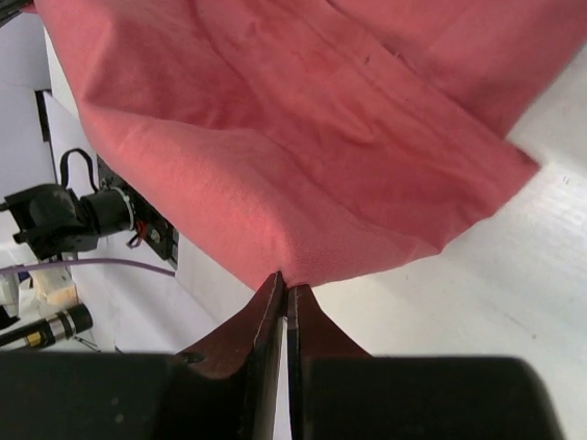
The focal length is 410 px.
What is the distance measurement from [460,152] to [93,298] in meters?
0.91

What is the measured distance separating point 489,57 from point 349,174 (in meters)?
0.10

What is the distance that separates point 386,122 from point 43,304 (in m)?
0.99

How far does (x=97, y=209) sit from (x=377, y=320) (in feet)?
1.33

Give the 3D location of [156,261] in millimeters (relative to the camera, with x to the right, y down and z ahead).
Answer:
(-206, 63, 617)

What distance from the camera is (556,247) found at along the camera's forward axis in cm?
22.2

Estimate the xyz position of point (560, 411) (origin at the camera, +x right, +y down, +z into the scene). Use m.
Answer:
(0.168, 0.121, 0.245)

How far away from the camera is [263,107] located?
0.910 feet

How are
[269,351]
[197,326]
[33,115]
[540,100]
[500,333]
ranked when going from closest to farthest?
[269,351] → [540,100] → [500,333] → [197,326] → [33,115]

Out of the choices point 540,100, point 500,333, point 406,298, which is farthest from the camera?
point 406,298

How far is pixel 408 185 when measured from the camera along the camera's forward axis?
0.24 m

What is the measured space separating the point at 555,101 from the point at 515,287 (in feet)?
0.36

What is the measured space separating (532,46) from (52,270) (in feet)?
3.52

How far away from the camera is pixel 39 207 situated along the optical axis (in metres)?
0.50

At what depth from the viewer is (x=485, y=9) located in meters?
0.20

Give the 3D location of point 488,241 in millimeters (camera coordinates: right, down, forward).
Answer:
(121, 14, 248)

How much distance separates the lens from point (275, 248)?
142 millimetres

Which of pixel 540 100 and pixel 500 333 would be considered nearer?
pixel 540 100

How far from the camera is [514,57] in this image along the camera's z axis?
201 millimetres

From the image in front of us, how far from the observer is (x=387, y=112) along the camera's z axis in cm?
25.2

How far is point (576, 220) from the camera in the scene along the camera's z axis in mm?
211

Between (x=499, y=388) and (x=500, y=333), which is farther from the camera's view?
(x=500, y=333)

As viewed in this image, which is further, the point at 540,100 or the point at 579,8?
the point at 540,100
